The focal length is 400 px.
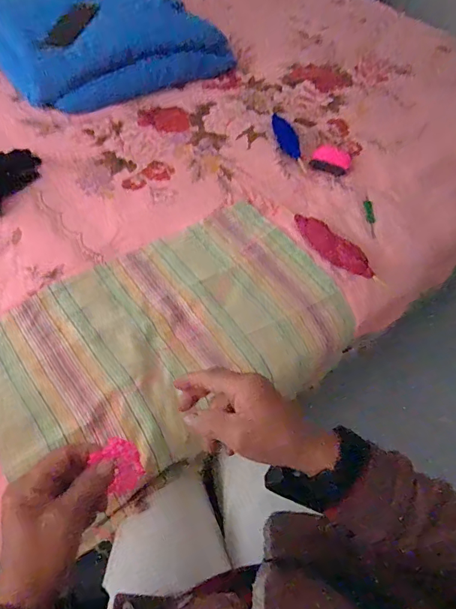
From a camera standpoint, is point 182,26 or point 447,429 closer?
point 447,429

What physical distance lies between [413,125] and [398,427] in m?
1.068

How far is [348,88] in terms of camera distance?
1305 mm

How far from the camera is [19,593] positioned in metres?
0.252

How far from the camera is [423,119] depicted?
1352mm

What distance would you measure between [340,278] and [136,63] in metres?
0.866

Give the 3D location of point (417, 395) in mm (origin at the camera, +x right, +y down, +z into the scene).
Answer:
(315, 153, 675)

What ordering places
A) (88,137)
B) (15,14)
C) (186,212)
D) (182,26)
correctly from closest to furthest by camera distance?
(186,212), (88,137), (15,14), (182,26)

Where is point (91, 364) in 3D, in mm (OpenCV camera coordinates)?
(-203, 90, 583)

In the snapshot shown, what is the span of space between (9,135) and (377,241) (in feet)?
2.787

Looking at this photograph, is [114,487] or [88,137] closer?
[114,487]

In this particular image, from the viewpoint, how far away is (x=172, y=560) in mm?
455

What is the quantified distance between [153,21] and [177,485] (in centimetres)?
120.8

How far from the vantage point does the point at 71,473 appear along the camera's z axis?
303 millimetres

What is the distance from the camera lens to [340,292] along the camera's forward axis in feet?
2.448

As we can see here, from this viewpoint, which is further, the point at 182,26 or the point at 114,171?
the point at 182,26

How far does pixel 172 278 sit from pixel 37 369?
26.9 cm

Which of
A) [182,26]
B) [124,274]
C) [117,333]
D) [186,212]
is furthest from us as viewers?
[182,26]

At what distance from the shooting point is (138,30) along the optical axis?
3.791 feet

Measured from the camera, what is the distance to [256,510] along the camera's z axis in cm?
52.4

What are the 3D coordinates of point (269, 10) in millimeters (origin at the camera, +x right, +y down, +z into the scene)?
(161, -1172, 1763)

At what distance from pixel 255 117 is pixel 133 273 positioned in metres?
0.626

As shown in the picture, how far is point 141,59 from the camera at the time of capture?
116.9 cm
